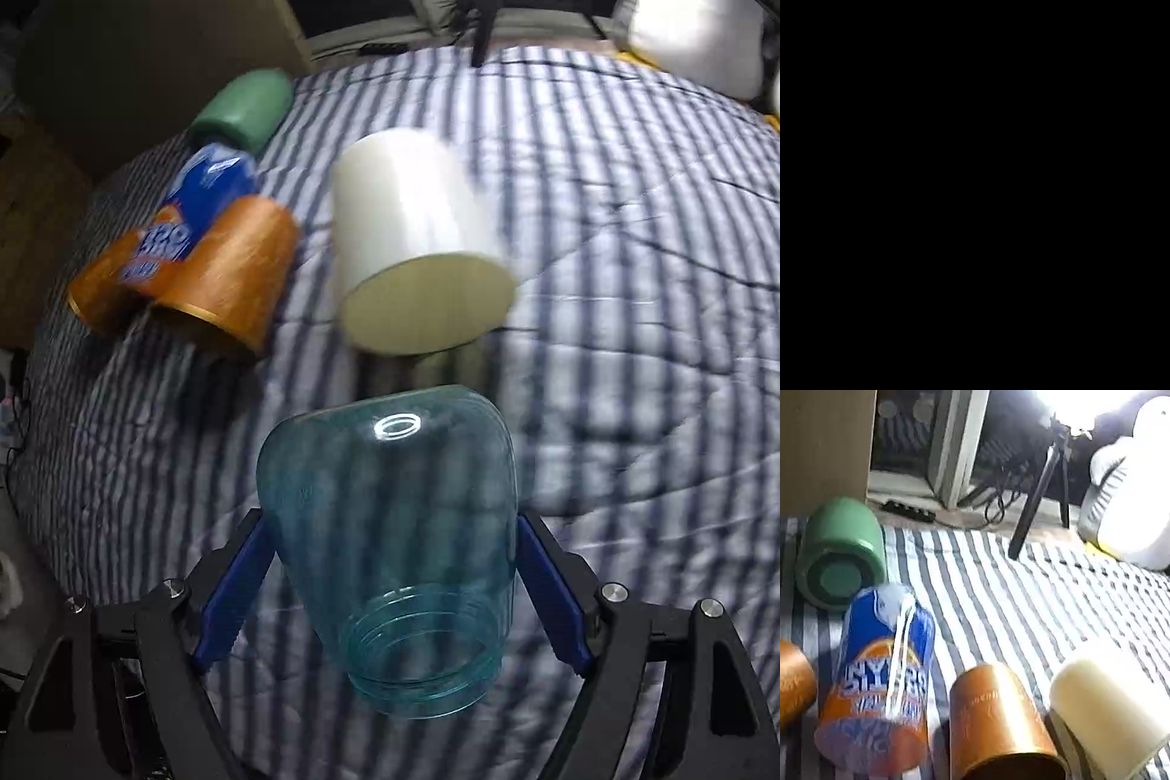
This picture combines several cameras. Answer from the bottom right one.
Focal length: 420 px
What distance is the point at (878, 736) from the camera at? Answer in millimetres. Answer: approx. 214 mm
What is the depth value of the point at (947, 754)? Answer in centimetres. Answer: approx. 26.9 cm
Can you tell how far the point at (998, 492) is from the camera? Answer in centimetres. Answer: approx. 63.8 cm
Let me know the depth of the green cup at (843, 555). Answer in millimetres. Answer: approx. 328 mm
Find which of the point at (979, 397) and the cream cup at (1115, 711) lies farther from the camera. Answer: the point at (979, 397)
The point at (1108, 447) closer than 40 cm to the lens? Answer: no
